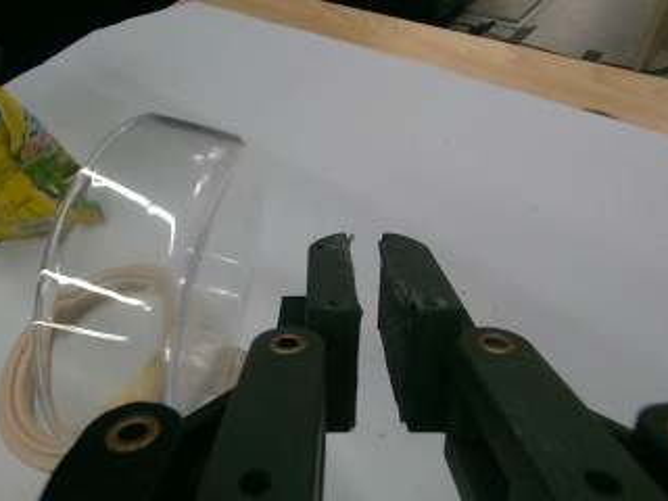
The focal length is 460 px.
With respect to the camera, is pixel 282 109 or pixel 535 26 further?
pixel 535 26

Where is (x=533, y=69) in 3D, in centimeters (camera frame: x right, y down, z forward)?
(17.5, -15.9, 39.9)

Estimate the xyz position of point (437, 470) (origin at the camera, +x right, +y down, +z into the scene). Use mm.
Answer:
(47, 100, 206)

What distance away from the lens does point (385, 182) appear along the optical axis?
0.319 m

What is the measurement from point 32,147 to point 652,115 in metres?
0.439

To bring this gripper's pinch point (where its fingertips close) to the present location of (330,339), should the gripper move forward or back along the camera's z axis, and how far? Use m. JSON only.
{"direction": "back", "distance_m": 0.034}

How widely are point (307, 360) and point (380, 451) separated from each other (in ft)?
0.554

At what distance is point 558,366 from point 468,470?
18.0 cm

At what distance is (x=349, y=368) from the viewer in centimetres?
8.1

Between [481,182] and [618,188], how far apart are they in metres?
0.082

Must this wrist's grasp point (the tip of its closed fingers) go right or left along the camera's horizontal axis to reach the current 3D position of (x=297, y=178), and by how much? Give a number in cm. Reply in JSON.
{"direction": "left", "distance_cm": 3.5}

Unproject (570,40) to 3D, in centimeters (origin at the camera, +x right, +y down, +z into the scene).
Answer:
(85.0, -75.4, 162.7)

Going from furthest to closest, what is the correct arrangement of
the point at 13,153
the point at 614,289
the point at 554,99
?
the point at 554,99, the point at 13,153, the point at 614,289

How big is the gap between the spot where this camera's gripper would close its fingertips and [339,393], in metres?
0.037

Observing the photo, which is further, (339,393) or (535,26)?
(535,26)

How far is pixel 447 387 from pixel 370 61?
38.8 cm

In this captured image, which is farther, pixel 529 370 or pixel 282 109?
pixel 282 109

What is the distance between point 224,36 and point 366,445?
1.472ft

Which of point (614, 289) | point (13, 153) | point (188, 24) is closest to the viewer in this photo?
point (614, 289)

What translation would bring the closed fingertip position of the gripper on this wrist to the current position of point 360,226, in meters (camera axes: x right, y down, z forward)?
(0.009, -0.022, 0.186)

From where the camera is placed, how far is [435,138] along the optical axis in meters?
0.338

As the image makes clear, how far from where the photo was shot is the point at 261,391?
0.199 feet

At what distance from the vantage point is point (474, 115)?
0.344 meters

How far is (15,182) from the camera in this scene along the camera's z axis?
29.4 cm

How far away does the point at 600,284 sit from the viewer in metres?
0.245

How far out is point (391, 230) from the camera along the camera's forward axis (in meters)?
0.293

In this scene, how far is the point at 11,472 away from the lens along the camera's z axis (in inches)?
9.38
